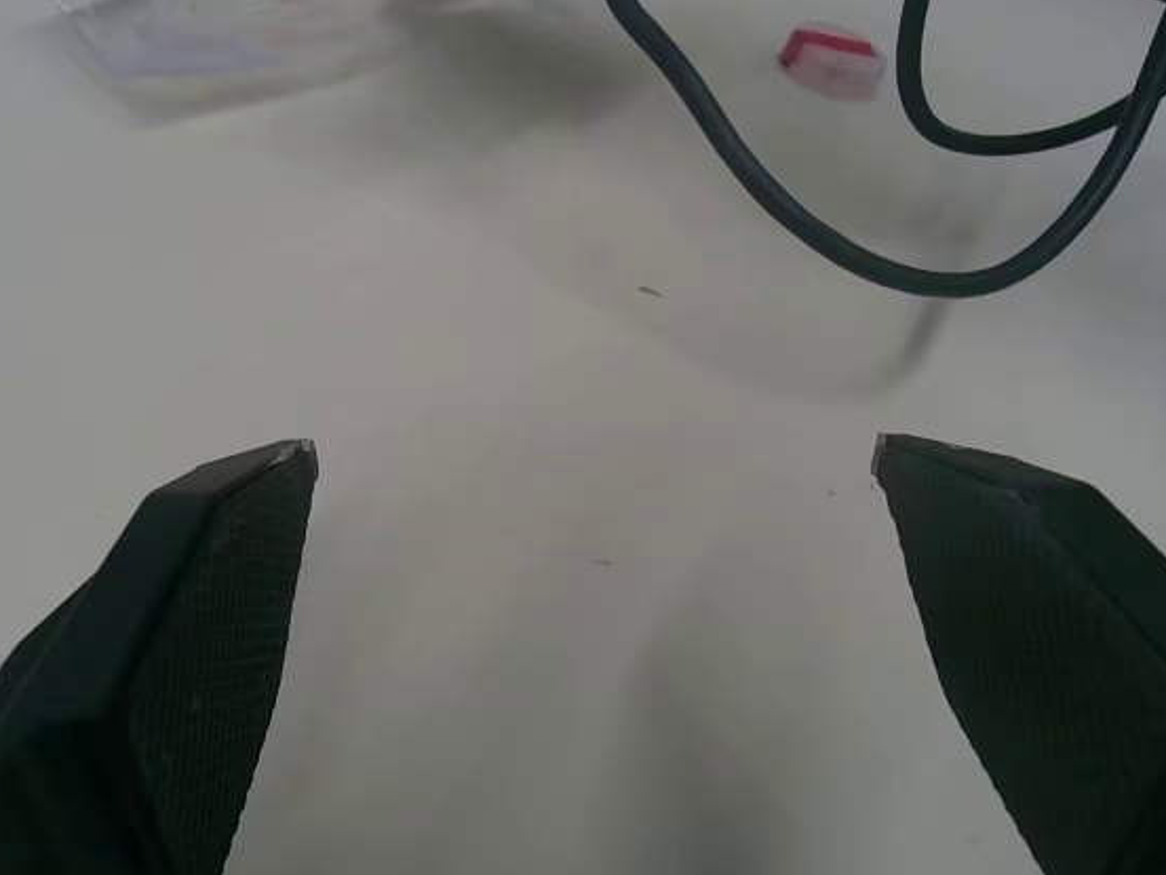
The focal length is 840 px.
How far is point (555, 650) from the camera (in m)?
0.13
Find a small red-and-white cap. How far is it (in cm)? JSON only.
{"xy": [829, 57], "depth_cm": 30.2}
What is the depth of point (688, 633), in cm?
13.7
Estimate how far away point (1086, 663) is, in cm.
6.5
